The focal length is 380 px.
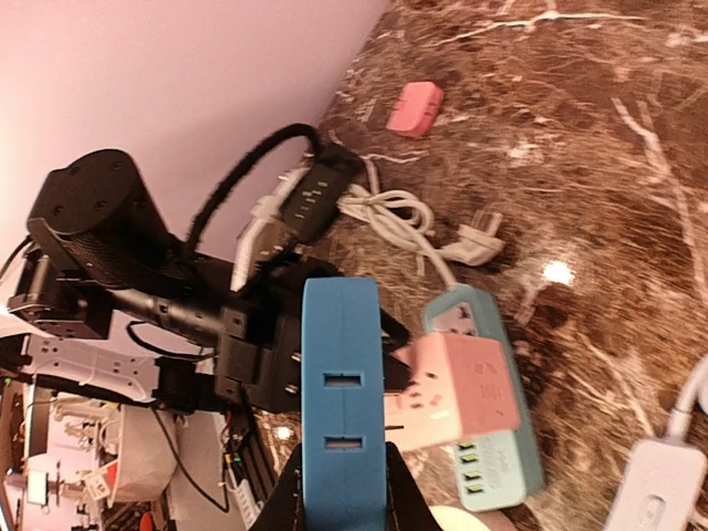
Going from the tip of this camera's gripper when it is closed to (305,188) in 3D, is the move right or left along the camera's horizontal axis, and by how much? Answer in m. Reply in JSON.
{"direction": "left", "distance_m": 0.020}

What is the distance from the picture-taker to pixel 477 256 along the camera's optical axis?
271 mm

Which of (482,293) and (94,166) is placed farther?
(482,293)

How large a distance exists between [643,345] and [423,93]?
328 millimetres

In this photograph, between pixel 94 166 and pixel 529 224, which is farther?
pixel 529 224

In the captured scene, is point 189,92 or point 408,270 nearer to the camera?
point 408,270

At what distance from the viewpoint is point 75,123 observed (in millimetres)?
477

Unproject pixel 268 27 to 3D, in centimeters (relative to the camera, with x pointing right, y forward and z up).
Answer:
(-12.5, 53.5, 39.7)

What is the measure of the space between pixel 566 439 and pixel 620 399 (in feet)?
0.143

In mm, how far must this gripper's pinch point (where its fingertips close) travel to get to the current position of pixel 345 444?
27

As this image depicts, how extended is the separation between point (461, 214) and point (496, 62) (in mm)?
169

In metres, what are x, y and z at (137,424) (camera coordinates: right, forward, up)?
(-0.465, 0.719, -0.356)

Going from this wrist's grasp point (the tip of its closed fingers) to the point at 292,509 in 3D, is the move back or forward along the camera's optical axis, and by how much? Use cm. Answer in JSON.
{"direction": "back", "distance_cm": 3.0}

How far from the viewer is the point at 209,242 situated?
2.233 feet

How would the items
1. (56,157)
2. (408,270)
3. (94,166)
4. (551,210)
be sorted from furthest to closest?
(56,157), (408,270), (551,210), (94,166)

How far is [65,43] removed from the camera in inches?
16.08

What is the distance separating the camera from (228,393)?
19.3 centimetres

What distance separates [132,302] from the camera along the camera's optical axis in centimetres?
21.6

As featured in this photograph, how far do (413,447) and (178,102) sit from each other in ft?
1.946

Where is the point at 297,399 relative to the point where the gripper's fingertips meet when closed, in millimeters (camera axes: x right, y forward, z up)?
(-26, 102, -20)

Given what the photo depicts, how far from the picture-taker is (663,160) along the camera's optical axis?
0.184 m

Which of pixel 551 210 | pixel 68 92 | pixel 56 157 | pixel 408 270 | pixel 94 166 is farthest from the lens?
pixel 56 157

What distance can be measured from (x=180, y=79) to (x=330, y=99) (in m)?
0.256

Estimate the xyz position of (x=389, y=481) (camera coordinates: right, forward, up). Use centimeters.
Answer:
(1.0, 7.4, -4.8)

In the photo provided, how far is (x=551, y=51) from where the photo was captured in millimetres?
273

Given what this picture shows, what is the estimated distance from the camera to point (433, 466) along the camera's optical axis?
0.892 feet

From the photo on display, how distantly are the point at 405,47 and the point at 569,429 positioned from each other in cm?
49.3
